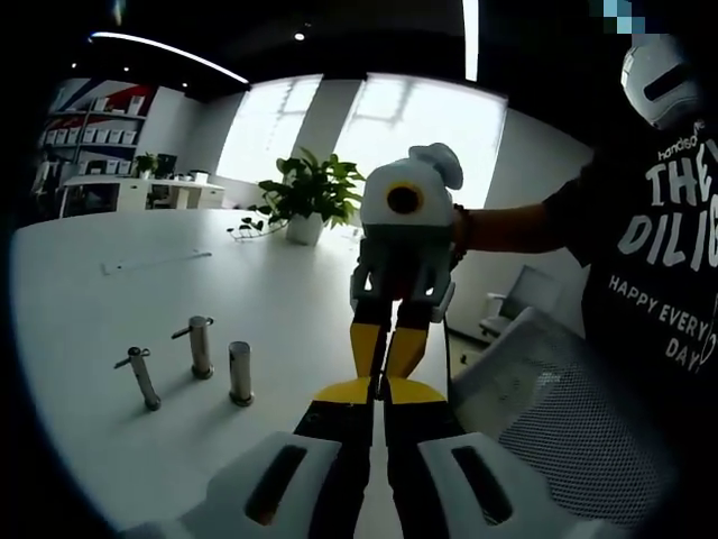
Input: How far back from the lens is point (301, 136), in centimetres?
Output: 267.0 cm
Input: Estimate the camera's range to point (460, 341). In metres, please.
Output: 2.370 m
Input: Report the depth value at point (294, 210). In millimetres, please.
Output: 764 mm
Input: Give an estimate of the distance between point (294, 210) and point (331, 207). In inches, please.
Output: 5.2 in
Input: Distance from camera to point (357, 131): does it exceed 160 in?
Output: no
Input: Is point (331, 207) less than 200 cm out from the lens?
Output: yes
